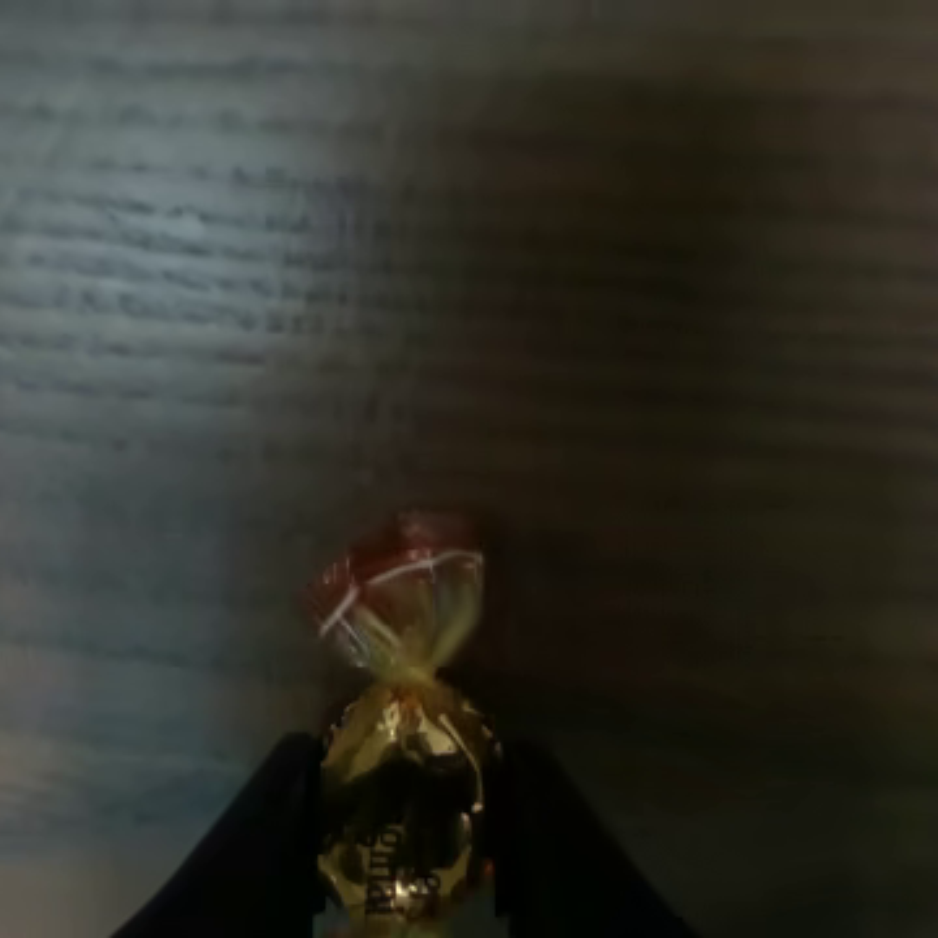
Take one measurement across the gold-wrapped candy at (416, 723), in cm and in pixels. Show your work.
True span ~ 1.6 cm
Edge pixels: (335, 726), (486, 721)
Span in the image = sqrt((486 - 335)**2 + (726 - 721)**2) = 151 px
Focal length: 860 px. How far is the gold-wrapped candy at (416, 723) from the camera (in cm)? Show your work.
Distance = focal length * true span / span in the image = 860 * 1.6 / 151 = 9.1 cm
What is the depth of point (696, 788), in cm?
10.4
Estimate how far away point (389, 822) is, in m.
0.09
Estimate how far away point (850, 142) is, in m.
0.09
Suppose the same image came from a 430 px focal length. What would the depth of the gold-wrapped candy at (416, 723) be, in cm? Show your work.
Distance = focal length * true span / span in the image = 430 * 1.6 / 151 = 4.6 cm
